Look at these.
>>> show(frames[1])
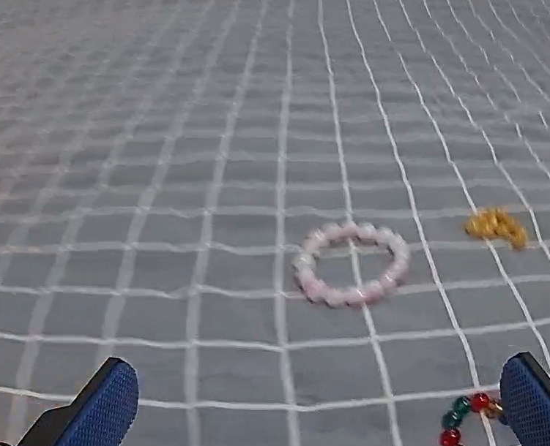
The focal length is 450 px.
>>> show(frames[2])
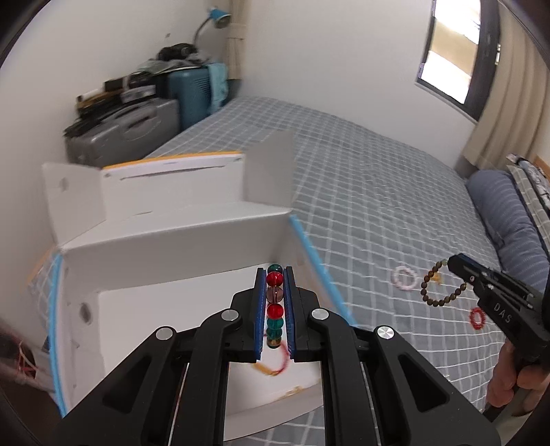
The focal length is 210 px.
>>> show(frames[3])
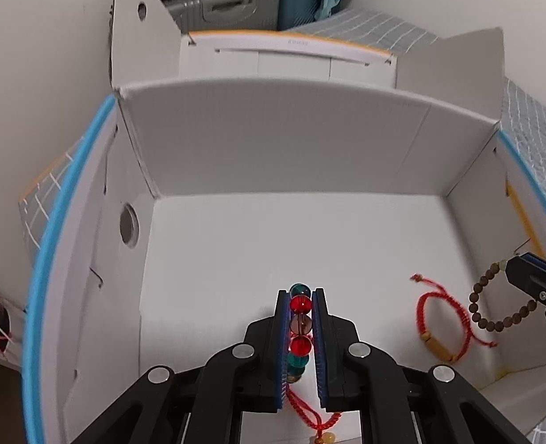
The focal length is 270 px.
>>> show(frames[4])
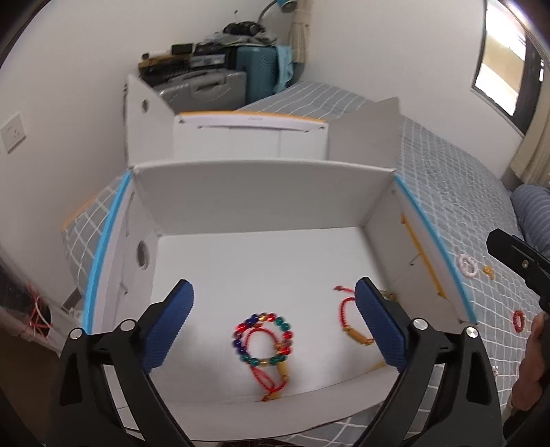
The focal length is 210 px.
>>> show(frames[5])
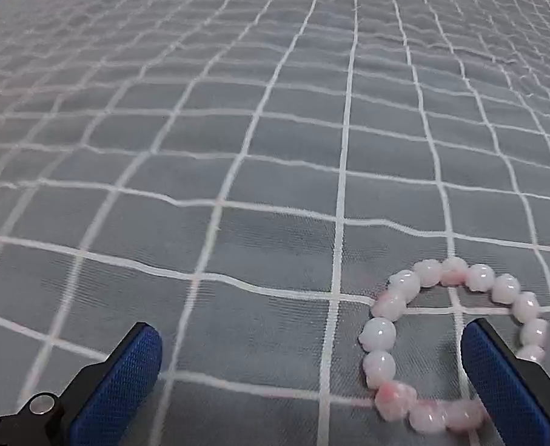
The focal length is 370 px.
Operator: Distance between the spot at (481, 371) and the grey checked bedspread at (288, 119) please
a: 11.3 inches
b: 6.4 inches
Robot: b
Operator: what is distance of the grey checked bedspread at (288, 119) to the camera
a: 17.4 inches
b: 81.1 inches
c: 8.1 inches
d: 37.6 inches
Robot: c
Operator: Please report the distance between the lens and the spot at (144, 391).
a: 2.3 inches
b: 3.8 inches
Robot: b
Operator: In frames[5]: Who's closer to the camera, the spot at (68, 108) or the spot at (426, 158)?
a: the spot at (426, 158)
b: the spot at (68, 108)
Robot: a
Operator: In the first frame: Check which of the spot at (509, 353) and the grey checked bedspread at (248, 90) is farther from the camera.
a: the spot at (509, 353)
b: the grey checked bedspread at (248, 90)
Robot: b
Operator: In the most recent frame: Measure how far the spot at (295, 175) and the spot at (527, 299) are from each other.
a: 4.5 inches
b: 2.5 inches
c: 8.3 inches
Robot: a
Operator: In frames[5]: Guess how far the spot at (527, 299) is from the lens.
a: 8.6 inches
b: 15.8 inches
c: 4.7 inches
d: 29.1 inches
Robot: c
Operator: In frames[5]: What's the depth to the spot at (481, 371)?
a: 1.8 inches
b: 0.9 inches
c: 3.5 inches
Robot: c
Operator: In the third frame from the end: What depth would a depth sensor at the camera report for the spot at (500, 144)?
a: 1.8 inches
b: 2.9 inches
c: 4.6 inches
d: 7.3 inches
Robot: d
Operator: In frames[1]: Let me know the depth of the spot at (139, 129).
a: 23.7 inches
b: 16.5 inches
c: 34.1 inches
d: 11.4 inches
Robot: b
